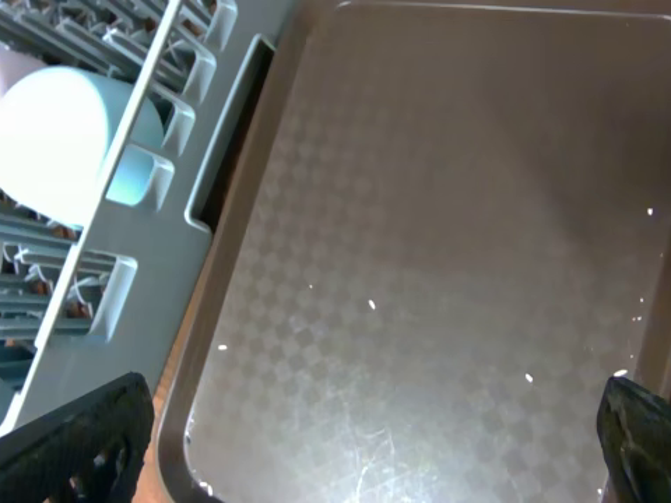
depth from camera for the surface at [222, 132]
Reply in plain English. Roughly 343mm from the viewpoint.
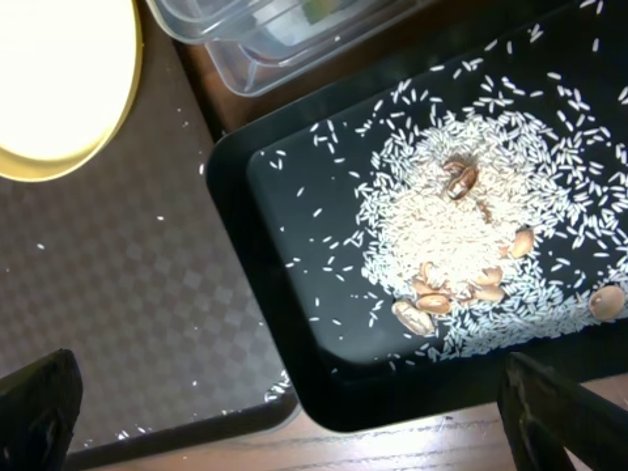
depth from camera for the surface at [340, 450]
Reply in plain English. Roughly 300mm from the viewpoint.
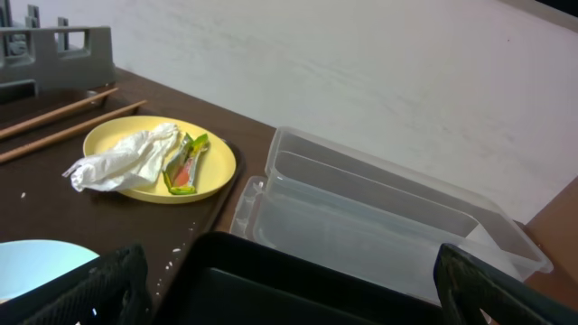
depth from camera for the surface at [445, 277]
Reply in plain English. Roughly 88mm from the viewpoint.
